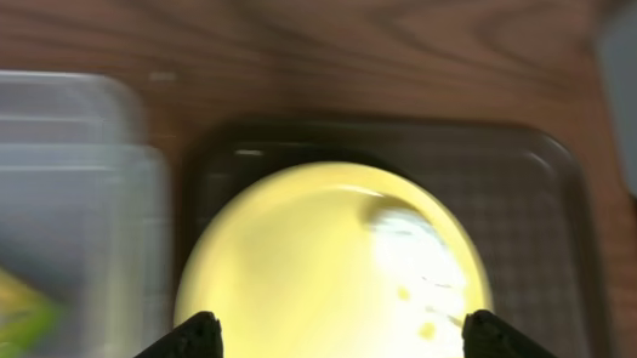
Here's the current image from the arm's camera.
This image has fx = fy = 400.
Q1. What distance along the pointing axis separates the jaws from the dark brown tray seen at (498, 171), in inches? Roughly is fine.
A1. approximately 8 in

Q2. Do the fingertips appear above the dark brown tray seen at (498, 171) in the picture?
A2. no

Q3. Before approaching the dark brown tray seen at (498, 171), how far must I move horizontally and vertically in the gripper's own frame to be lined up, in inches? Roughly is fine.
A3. 5 in right, 2 in down

